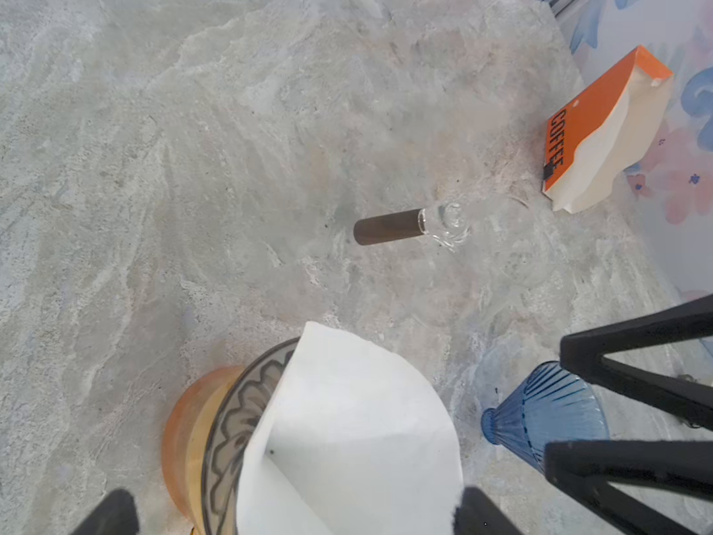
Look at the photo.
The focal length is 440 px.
| which nearer the spot at pixel (16, 111) or the spot at pixel (600, 242) | spot at pixel (16, 111) |
| the spot at pixel (16, 111) distance from the spot at pixel (212, 482) (cm) | 30.8 |
| the spot at pixel (616, 239) observed depth (cm) | 65.8 |
| the spot at pixel (212, 482)-to-spot at pixel (343, 512) depth gap (cm) | 4.6 |
| which nearer the spot at pixel (636, 78) or the spot at pixel (521, 30) | spot at pixel (636, 78) |
| direct distance the spot at pixel (616, 239)–the spot at pixel (636, 78) (cm) | 20.5 |
| the spot at pixel (343, 512) ↔ the spot at pixel (521, 30) distance (cm) | 70.4 |
